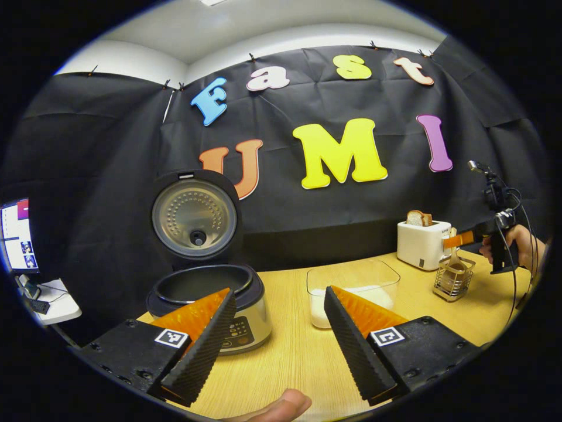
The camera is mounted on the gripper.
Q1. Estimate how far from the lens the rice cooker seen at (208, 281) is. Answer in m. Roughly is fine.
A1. 0.34 metres

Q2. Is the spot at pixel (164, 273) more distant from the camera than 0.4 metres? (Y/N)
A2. Y

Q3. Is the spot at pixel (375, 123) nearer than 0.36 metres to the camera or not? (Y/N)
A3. N

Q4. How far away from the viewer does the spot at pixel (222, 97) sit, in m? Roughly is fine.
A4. 0.79 metres

